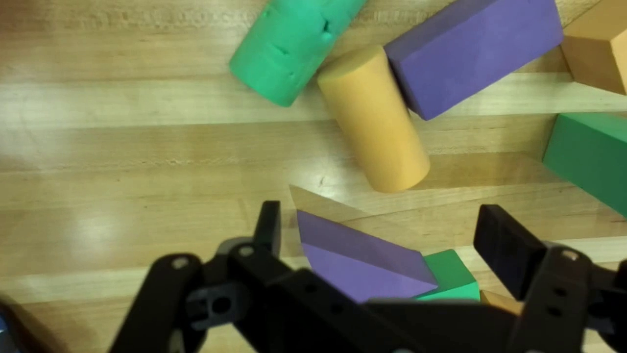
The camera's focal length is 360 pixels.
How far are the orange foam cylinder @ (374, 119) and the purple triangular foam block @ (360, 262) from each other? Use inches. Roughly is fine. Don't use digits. Four inches.
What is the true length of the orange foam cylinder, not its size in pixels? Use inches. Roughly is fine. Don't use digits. Three inches.
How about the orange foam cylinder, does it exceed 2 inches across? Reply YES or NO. NO.
